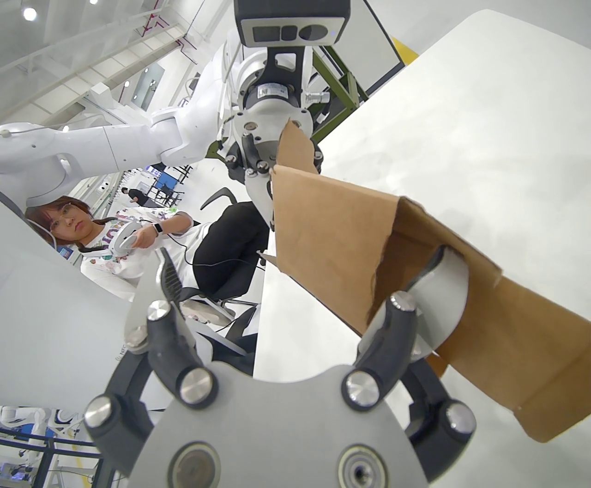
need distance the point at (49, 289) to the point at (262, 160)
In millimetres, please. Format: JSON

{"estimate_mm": 391}

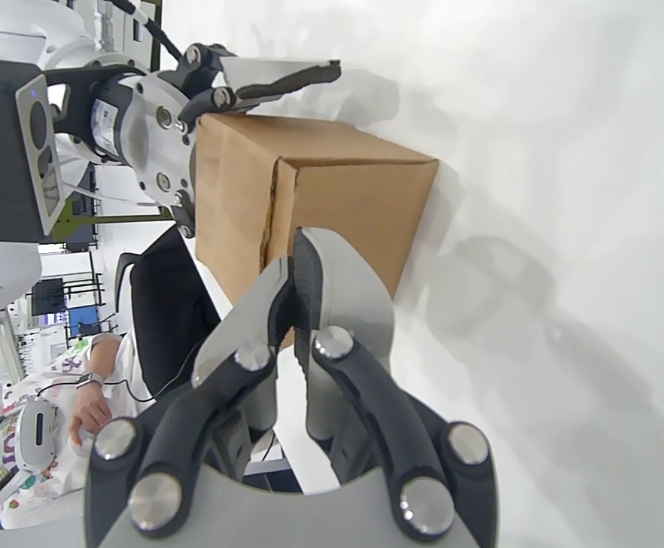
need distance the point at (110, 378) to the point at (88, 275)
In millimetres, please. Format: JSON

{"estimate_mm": 5389}

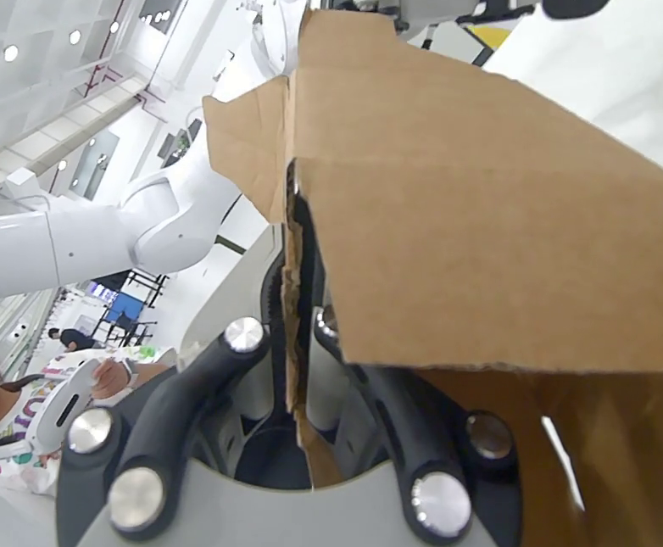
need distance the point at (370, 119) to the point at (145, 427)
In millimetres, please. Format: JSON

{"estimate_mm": 78}

